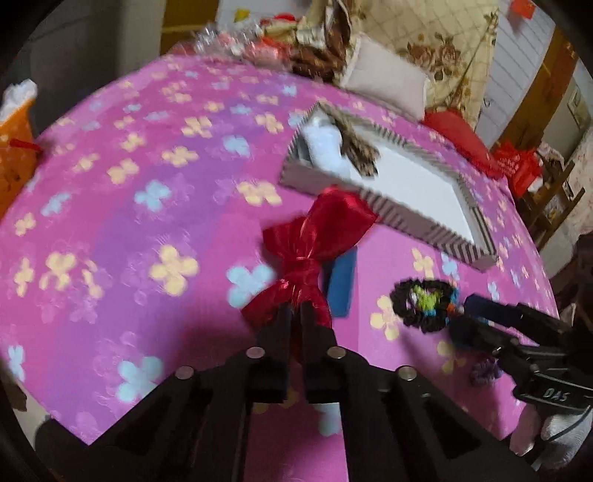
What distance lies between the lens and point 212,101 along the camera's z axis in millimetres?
333

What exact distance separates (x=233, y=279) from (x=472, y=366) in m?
0.265

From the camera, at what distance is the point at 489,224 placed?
0.373 m

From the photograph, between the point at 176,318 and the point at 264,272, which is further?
the point at 264,272

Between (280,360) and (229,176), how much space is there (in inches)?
7.97

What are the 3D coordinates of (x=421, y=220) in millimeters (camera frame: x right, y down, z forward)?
(139, -32, 225)

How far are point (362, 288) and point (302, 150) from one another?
16.1 centimetres

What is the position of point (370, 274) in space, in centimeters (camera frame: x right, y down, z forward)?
(6.9, 2.4, 20.4)

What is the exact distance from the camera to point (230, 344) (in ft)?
0.460

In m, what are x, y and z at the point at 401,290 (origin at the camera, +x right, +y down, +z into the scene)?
(0.096, 0.038, 0.191)

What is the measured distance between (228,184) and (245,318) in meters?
0.139

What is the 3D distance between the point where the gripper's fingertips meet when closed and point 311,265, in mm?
27

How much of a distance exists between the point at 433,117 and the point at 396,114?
1.123 feet

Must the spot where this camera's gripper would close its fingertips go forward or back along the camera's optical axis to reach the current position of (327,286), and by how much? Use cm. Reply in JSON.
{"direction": "forward", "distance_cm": 5.1}

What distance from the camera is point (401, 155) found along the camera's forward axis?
1.245ft

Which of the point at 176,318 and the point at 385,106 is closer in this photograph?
the point at 176,318

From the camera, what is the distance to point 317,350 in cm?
8.1

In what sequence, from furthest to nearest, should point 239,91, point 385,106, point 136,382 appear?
point 385,106 > point 239,91 > point 136,382

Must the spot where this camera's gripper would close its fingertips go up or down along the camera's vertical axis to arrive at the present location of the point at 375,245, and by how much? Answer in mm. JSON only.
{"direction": "up", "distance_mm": 39}

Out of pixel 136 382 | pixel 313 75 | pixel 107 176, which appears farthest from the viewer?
pixel 313 75

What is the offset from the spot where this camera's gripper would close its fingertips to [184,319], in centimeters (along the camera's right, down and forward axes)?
(-7.8, 1.4, 0.9)

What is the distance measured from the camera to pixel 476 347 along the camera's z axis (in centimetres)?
10.3

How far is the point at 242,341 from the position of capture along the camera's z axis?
0.472 ft

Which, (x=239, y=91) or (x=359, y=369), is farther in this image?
(x=239, y=91)

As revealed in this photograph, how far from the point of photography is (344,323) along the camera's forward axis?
0.560 feet

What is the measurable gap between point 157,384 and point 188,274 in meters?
0.086

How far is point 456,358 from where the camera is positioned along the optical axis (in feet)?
0.569
